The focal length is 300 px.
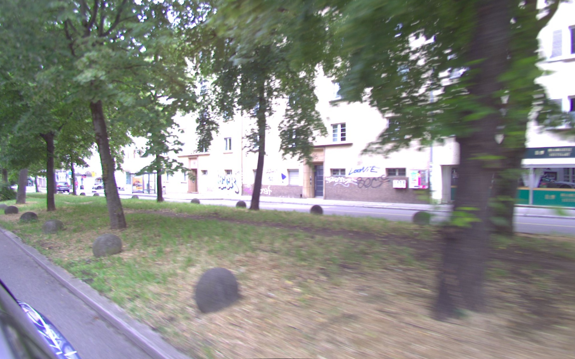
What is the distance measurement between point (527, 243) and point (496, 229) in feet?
8.10

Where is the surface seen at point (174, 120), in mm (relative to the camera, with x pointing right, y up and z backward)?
(-2543, 1321, -6978)

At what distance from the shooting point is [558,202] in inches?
94.1

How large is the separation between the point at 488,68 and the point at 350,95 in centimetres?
121

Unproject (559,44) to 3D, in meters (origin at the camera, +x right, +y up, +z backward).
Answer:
(1.75, 0.82, -1.89)

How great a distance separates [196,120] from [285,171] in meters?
12.8

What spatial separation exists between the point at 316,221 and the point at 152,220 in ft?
15.5

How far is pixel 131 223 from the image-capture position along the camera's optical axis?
27.6 ft

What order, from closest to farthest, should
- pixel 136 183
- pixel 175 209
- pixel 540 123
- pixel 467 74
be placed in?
pixel 540 123 → pixel 467 74 → pixel 175 209 → pixel 136 183

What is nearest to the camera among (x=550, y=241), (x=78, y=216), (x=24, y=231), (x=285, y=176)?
(x=550, y=241)

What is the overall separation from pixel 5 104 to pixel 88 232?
326 inches

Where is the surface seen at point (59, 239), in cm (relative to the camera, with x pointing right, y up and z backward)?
(-533, -141, -714)

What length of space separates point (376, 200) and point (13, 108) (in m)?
18.1

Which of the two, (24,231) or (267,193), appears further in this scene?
(267,193)

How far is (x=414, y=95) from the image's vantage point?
332cm

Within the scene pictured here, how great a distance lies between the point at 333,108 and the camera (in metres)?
3.26

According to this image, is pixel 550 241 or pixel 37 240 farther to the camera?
pixel 37 240

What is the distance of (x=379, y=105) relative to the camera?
4945 mm

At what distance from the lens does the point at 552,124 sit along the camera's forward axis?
2.34 meters

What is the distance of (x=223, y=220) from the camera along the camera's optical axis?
25.8 ft

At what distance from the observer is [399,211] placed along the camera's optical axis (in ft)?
44.0

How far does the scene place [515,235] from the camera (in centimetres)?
594

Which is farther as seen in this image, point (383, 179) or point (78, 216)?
point (383, 179)
